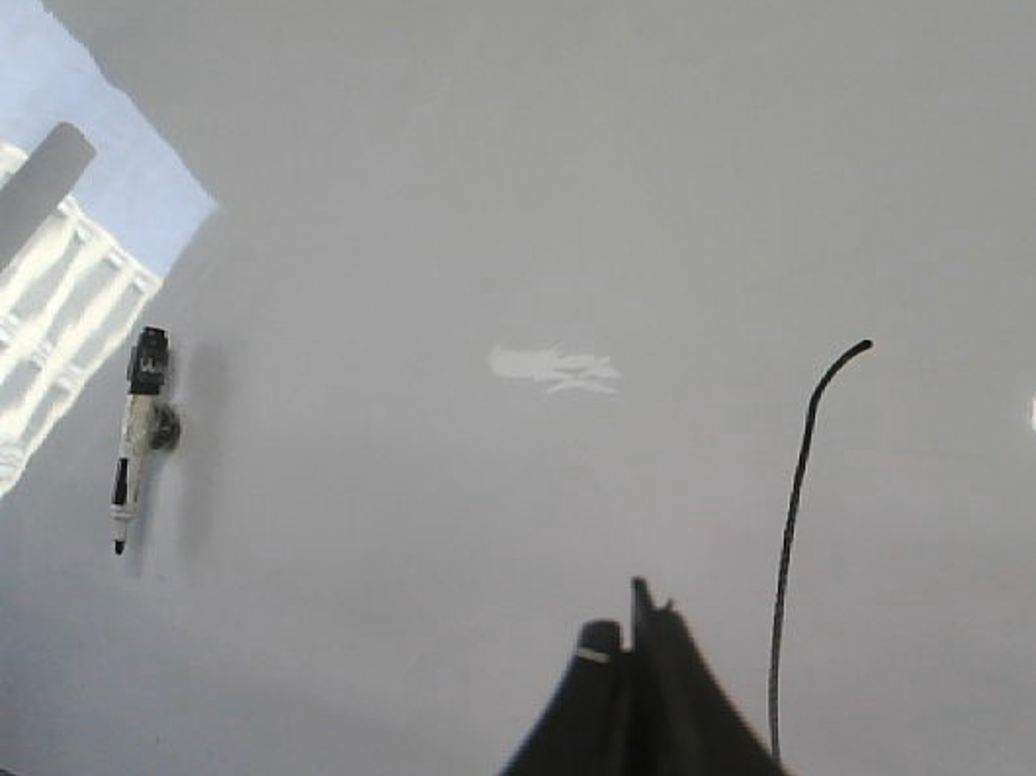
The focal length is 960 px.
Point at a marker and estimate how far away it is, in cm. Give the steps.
Position in the image: (149, 356)
Edge pixels: (134, 516), (157, 328)
Span in the image = sqrt((157 - 134)^2 + (516 - 328)^2) = 189 px
Real span: about 11.6 cm
Depth = focal length * real span / span in the image = 960 * 11.6 / 189 = 58.9 cm
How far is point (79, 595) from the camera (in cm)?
63.7
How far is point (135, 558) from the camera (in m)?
0.616
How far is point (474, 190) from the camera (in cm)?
52.1
